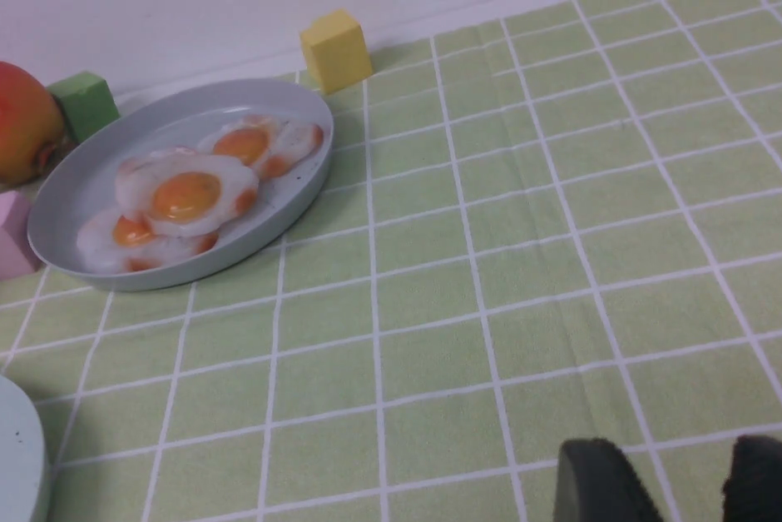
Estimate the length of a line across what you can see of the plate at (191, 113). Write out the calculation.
True size ≈ 18.4 cm
Opposite edges: (38, 254), (333, 120)
Size in the image = √((333 − 38)² + (254 − 120)²) = 324 px
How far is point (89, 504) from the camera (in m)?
0.311
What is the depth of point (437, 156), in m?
0.420
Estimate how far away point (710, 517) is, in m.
0.243
